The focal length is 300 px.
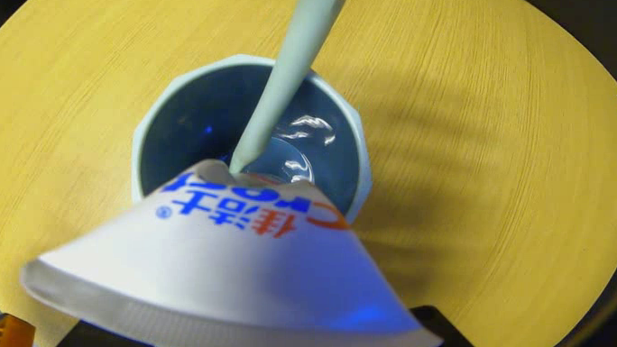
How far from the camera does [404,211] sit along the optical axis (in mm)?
206

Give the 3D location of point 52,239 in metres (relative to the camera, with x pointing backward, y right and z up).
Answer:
(-0.168, -0.207, -0.078)

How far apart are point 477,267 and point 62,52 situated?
0.46 m

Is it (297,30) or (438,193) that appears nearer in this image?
(297,30)

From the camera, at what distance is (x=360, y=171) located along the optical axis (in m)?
0.09

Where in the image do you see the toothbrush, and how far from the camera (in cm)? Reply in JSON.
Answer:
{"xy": [311, 17], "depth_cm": 6.2}

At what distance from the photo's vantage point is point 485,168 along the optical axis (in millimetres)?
217

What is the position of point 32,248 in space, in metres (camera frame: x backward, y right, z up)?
(-0.162, -0.236, -0.096)

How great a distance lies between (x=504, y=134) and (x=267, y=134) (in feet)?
0.77

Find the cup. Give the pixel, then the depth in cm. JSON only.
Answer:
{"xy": [191, 127], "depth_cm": 10.6}

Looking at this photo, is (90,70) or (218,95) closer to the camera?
(218,95)

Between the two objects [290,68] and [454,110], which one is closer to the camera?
[290,68]

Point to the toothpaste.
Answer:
[225, 274]

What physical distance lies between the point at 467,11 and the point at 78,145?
1.424 ft

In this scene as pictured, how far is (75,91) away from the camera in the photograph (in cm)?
19.4

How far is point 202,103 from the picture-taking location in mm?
100

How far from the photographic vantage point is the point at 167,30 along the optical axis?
214 millimetres

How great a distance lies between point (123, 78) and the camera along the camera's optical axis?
0.20 meters

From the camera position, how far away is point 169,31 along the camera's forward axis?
8.43 inches

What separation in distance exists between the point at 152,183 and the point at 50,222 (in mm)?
185
